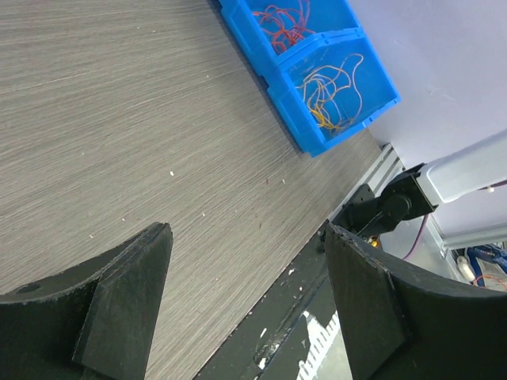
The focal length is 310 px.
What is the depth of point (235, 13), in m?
0.48
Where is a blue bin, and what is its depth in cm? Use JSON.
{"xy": [329, 49], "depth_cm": 51.7}
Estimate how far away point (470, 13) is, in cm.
57.6
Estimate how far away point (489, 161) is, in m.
0.38
